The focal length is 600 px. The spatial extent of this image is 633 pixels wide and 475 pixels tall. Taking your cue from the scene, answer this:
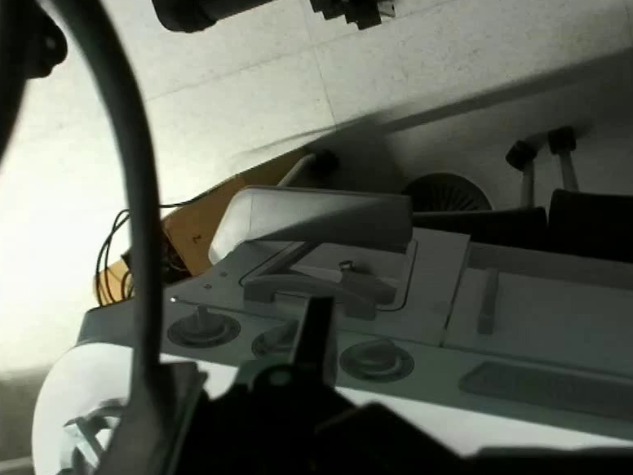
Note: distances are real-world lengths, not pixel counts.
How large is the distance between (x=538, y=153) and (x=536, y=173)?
0.041 meters

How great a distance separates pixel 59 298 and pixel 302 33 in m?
0.977

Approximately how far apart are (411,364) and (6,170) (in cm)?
146.0

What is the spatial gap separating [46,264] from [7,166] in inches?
10.32

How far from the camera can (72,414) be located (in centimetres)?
51.3

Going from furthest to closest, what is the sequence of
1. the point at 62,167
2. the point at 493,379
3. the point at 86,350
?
the point at 62,167 → the point at 86,350 → the point at 493,379

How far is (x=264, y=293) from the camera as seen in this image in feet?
1.822

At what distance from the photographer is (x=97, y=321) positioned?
531 millimetres

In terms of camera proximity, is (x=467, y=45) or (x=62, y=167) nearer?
(x=467, y=45)

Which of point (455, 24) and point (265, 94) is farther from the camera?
point (265, 94)

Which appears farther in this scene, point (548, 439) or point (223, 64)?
point (223, 64)

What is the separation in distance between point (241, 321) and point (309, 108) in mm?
853

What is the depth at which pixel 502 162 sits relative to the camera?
3.887 ft

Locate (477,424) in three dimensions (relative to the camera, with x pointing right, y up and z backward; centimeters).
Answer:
(11.2, -13.1, -40.3)

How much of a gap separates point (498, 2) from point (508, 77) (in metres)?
0.139

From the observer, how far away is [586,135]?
1.116m

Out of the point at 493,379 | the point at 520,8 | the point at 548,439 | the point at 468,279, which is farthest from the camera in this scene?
the point at 520,8

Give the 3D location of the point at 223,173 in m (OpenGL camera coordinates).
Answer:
(-0.209, 0.146, -1.414)

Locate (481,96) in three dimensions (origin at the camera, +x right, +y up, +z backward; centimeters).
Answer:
(32.9, 28.1, -116.8)

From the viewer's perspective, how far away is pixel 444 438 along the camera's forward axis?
1.365 feet

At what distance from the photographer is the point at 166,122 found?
4.677 feet

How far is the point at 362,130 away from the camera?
1271mm

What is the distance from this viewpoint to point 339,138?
50.91 inches
